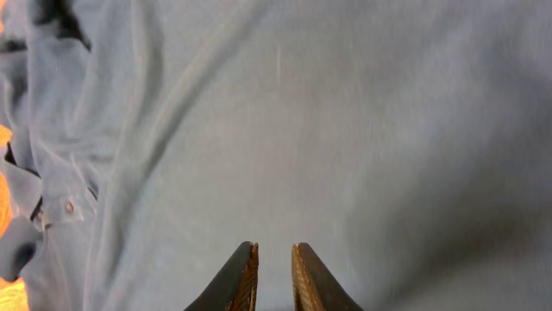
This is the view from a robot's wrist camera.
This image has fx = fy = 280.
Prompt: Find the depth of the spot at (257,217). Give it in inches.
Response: 9.1 inches

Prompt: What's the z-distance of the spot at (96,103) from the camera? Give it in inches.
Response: 12.6 inches

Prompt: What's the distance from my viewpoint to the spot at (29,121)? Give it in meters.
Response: 0.393 meters

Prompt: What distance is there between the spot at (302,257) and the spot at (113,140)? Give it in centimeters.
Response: 29.9 centimeters

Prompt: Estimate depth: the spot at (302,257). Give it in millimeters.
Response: 80 millimeters

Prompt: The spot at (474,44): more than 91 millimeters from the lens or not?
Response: yes

